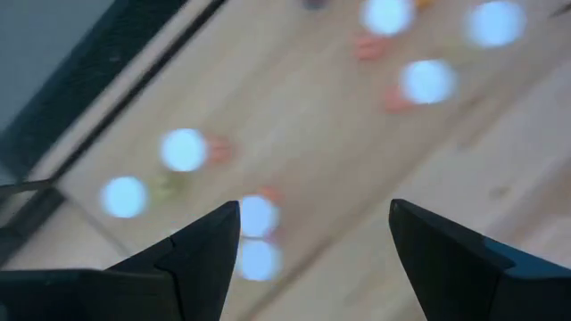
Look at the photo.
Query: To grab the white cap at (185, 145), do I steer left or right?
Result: left
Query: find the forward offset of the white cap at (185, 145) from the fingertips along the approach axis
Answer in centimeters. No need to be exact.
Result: 7 centimeters
